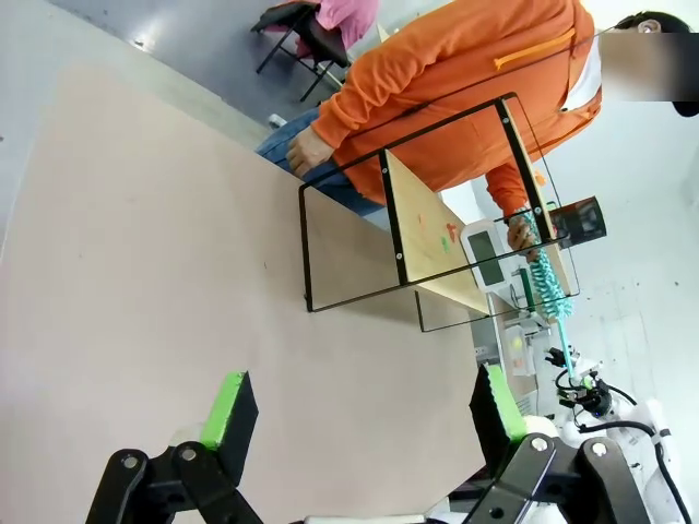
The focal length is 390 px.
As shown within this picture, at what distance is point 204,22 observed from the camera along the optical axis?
69.48 inches

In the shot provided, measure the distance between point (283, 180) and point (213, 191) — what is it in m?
0.158

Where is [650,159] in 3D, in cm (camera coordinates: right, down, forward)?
(260.4, -108.6, 270.7)

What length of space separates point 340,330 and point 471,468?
61.0 centimetres

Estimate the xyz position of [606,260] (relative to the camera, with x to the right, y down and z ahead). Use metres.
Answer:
(2.550, -0.223, 3.482)

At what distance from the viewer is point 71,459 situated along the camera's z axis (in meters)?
0.236

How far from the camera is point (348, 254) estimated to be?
2.336ft

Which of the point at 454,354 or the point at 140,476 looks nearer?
the point at 140,476

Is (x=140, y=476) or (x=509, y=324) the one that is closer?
(x=140, y=476)

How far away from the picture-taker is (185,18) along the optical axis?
163.0 centimetres

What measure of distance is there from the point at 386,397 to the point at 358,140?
0.475 metres

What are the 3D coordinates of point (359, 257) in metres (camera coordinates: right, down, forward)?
(0.005, -0.048, 0.746)

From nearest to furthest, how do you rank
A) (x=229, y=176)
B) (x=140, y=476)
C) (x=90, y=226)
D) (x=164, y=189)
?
(x=140, y=476)
(x=90, y=226)
(x=164, y=189)
(x=229, y=176)

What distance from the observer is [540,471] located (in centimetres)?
8.5

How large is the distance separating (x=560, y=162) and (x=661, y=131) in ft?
3.238

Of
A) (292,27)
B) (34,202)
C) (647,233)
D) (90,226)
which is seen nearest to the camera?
(34,202)

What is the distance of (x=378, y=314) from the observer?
74.3 cm

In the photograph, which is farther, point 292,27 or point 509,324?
point 509,324

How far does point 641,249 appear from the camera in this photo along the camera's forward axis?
10.733 feet

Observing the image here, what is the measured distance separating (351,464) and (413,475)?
0.662 ft

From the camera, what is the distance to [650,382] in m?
2.985

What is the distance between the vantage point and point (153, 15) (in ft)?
4.705

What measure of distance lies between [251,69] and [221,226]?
2033mm
